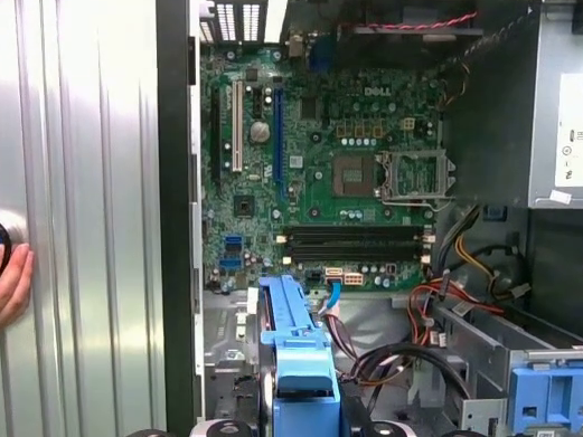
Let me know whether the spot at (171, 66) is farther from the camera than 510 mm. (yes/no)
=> No.
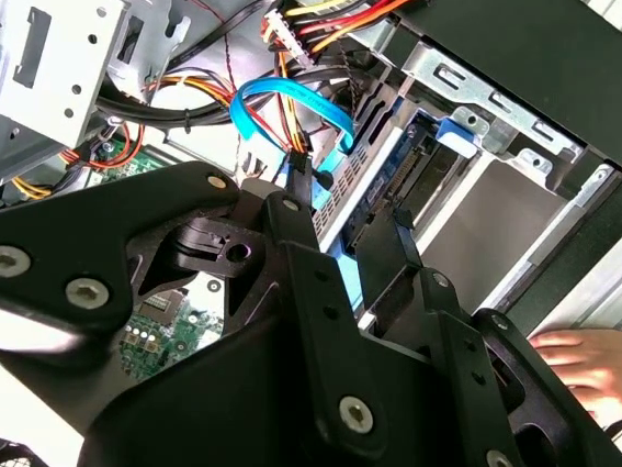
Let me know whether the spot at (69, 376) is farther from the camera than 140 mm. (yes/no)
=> No.
